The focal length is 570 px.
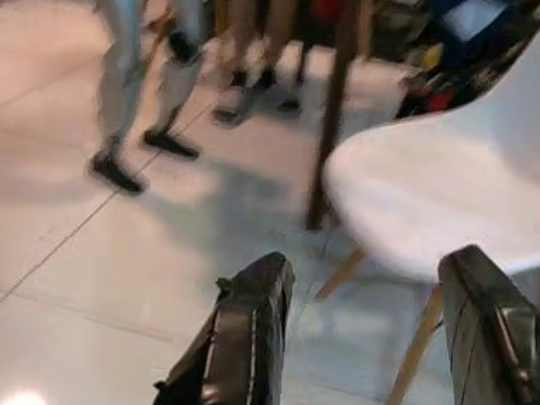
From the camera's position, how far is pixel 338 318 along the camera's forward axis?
1111 millimetres

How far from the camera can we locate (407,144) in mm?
928

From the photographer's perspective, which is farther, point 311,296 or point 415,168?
point 311,296

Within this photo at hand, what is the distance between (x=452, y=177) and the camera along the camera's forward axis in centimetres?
86.7

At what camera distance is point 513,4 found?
1031 mm

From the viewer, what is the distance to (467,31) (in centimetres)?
104.6

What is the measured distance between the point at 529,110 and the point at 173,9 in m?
0.85

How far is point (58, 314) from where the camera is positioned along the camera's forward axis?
41.48 inches

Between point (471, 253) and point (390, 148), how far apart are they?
840 millimetres

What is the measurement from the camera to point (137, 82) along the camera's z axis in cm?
127.0

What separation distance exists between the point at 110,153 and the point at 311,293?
1.911 ft

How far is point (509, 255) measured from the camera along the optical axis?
698 millimetres

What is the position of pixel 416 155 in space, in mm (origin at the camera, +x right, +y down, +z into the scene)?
(239, -77, 908)

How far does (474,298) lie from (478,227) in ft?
2.39

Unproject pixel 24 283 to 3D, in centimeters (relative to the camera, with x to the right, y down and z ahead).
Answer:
(-46.0, 15.2, 110.2)

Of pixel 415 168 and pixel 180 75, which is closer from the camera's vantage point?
pixel 415 168

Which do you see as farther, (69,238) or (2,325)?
(69,238)

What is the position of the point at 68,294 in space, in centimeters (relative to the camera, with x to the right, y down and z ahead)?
(-37.6, 17.3, 109.3)

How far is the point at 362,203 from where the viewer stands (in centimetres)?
82.1

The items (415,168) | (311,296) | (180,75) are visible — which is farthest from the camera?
(180,75)

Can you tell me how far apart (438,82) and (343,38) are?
204mm

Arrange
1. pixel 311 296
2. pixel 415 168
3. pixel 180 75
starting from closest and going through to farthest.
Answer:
pixel 415 168
pixel 311 296
pixel 180 75

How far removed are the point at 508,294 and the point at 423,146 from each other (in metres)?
0.87
